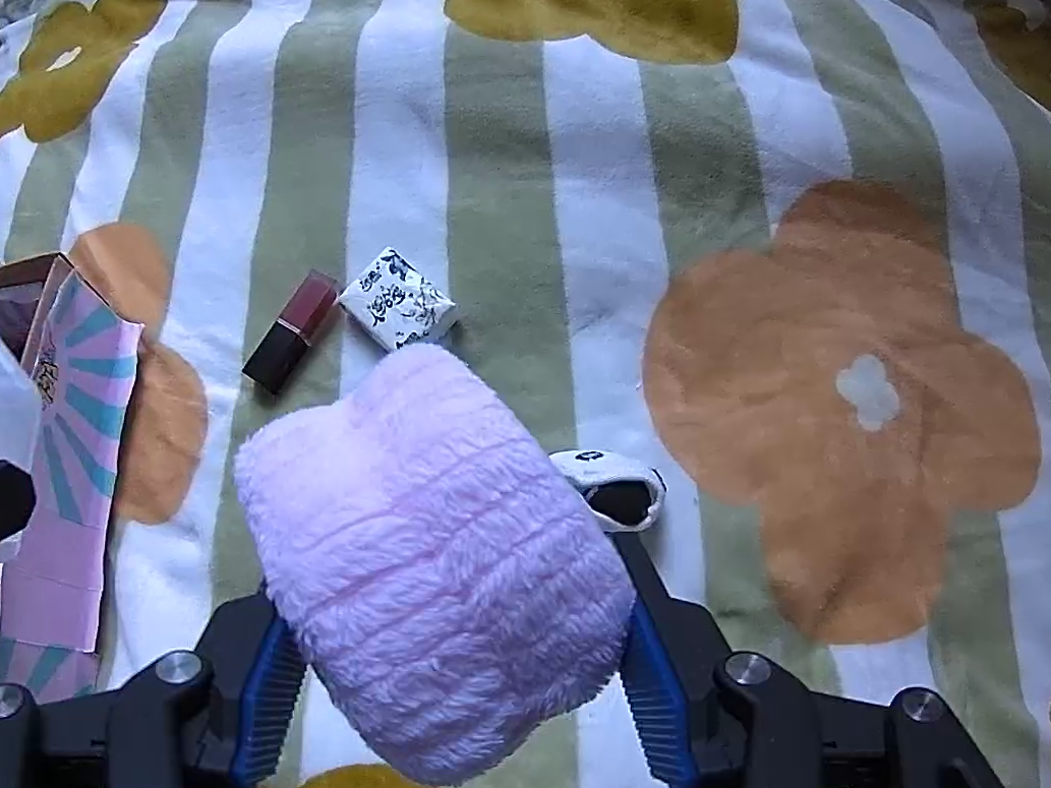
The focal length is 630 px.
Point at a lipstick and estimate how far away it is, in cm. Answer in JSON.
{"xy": [292, 331], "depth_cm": 35.9}
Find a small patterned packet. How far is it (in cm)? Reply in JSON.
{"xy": [402, 311], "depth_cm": 34.8}
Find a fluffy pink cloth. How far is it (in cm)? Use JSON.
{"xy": [438, 570], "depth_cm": 8.9}
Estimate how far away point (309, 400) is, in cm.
35.9
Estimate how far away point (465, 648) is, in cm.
8.6
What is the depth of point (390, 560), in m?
0.09
